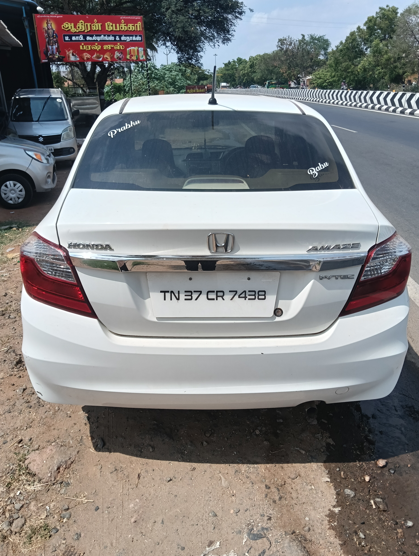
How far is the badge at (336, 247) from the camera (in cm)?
164.4
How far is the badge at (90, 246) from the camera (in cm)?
163.2
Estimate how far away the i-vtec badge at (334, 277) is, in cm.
169.9
